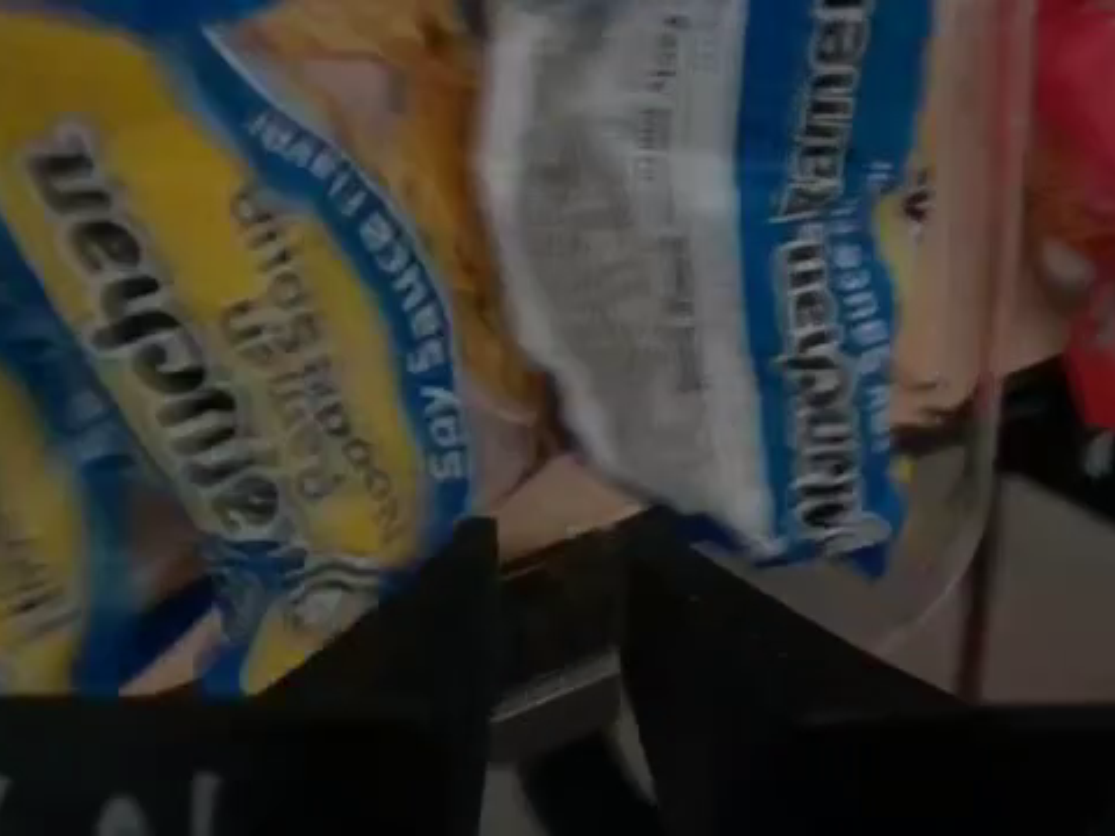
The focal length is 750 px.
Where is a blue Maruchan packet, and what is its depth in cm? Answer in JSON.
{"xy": [751, 328], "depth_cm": 13.2}
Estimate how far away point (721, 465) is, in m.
0.15
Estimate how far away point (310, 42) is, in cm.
14.4
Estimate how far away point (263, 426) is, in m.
0.14
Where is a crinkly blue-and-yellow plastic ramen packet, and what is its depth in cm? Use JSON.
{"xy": [203, 147], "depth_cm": 12.5}
